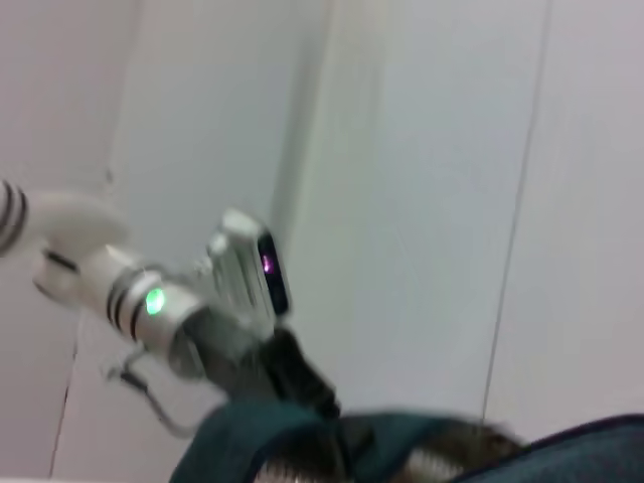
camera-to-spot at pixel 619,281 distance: 52.9 cm
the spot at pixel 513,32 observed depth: 73.3 cm
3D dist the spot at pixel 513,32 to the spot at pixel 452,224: 24.1 cm
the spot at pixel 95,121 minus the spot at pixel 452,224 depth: 71.8 cm
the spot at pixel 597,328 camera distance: 54.2 cm
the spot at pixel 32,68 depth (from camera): 145.4 cm
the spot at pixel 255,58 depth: 156.7 cm
